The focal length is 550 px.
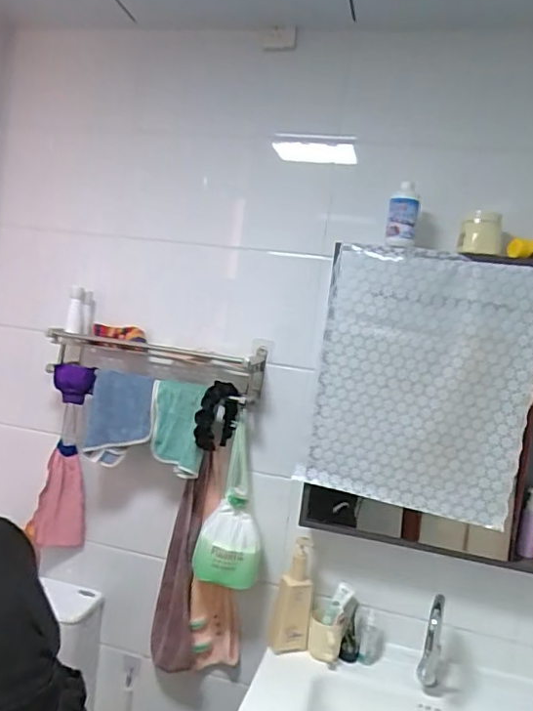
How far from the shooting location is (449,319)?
121.0cm

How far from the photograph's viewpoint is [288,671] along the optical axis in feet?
4.328

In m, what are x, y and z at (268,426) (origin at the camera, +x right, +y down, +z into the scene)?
(0.007, 0.187, 1.454)

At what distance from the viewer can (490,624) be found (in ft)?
4.250

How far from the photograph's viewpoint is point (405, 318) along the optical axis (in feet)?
4.038

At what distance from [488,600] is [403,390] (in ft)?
1.744

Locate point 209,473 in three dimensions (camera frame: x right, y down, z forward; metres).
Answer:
(-0.147, 0.304, 1.421)

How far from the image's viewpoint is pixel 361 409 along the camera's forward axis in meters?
1.271

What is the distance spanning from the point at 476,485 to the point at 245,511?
56.3cm

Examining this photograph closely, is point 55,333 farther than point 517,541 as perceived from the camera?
Yes

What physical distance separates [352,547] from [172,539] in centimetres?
49.4

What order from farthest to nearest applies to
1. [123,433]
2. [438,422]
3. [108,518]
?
[108,518], [123,433], [438,422]

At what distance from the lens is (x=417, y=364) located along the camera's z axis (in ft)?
4.031

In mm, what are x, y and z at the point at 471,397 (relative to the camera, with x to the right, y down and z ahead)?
(454, 94, 1208)

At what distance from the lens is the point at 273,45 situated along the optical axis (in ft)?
4.339

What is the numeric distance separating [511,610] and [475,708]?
0.741ft

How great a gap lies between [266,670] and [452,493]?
0.622 metres

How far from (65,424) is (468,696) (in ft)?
4.024

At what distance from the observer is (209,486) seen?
4.639 feet

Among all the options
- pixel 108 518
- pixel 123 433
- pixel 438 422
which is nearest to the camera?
pixel 438 422

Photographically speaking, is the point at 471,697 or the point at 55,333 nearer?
the point at 471,697

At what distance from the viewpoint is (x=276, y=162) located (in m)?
2.599
